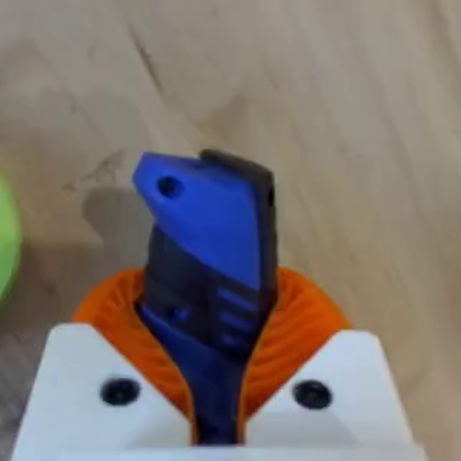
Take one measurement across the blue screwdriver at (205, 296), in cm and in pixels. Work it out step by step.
Real size ≈ 4.5 cm
Opposite edges: (140, 297), (275, 296)
Apparent size = √((275 - 140)² + (297 - 296)²) = 135 px
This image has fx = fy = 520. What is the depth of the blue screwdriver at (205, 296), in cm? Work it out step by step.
Distance = focal length × real size / apparent size = 520 × 4.5 / 135 = 17.3 cm
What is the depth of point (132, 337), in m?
0.165
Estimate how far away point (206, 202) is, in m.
0.164
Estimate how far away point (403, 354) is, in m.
0.363
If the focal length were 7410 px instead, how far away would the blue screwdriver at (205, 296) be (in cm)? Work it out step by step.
Distance = focal length × real size / apparent size = 7410 × 4.5 / 135 = 247.0 cm
